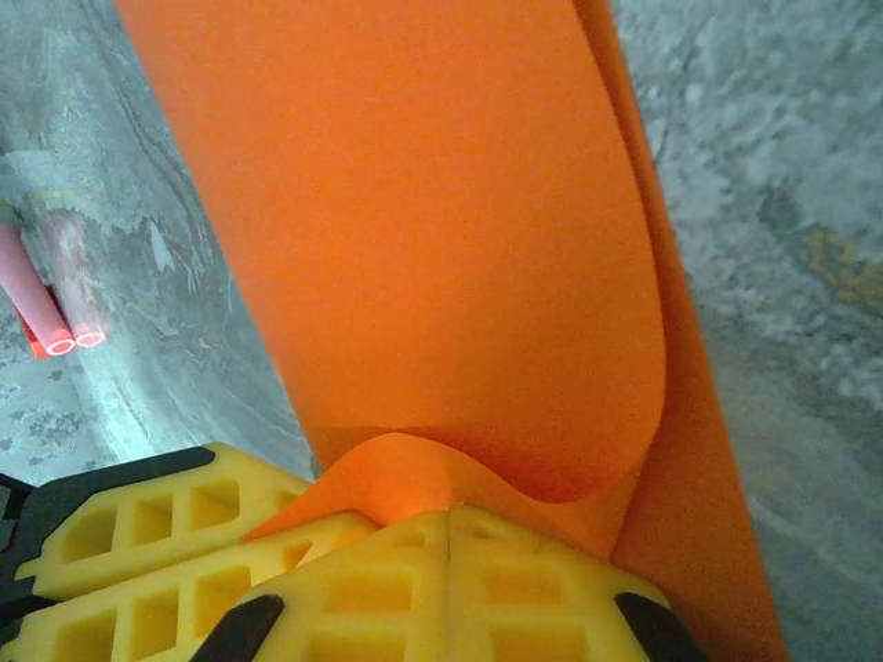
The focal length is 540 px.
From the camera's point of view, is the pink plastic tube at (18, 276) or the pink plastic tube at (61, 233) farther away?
the pink plastic tube at (18, 276)
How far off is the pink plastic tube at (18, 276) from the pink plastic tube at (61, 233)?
about 17.9 cm
